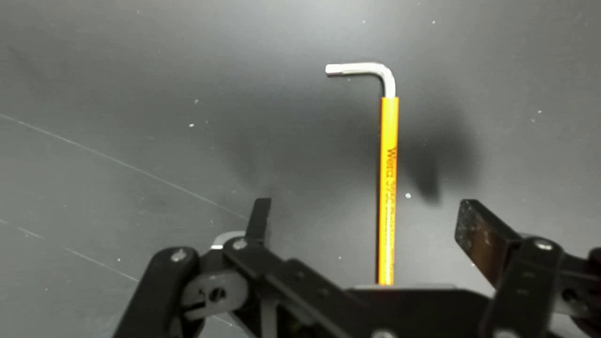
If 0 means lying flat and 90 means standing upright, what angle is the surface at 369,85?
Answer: 0°
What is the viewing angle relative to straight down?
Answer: 15°
